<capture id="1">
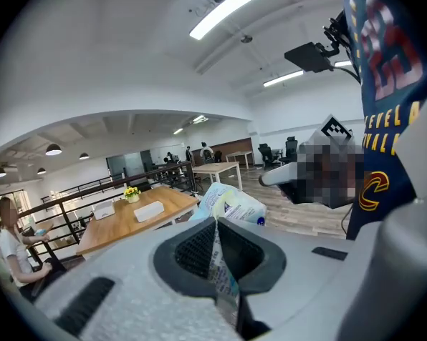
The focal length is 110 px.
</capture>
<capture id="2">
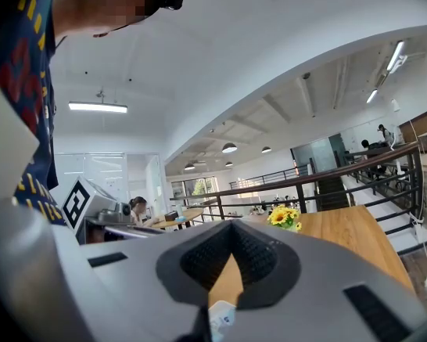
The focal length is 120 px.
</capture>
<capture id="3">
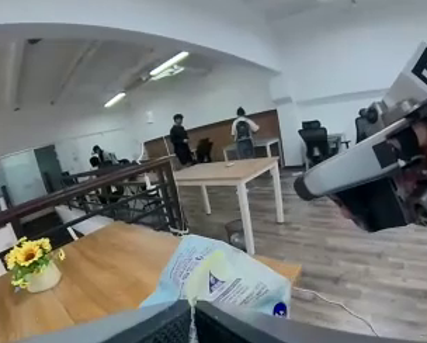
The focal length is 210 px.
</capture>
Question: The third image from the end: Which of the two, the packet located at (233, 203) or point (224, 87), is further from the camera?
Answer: Point (224, 87).

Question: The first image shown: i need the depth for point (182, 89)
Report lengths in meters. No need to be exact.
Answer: 2.1 m.

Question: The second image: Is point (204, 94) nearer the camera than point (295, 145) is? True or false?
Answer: True.

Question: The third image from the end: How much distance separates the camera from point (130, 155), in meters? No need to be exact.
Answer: 5.3 m.

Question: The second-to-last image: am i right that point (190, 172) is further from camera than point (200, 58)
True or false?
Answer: True.

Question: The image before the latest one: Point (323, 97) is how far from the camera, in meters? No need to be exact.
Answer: 2.8 m.

